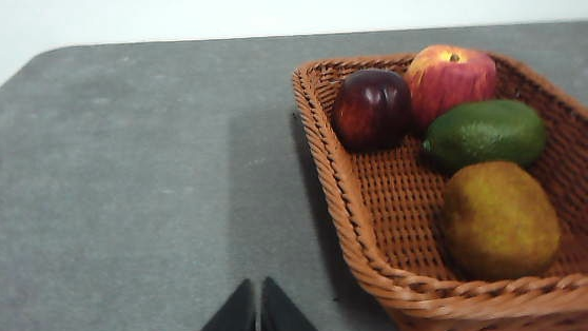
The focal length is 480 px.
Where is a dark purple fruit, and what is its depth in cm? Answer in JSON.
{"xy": [372, 109], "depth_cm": 36.0}
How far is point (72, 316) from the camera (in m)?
0.27
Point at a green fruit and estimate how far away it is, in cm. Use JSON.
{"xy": [486, 132], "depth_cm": 32.6}
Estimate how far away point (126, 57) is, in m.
0.66
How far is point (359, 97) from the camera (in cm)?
36.2
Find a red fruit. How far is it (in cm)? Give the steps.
Position in the image: (451, 77)
Edge pixels: (410, 94), (491, 59)
Apparent size = √((491 − 410)² + (94 − 59)²) = 88 px
Actual size ≈ 6.6 cm
Depth = focal length × actual size / apparent size = 480 × 6.6 / 88 = 36.0 cm
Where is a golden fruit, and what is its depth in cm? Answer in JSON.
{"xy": [500, 219], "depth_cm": 24.9}
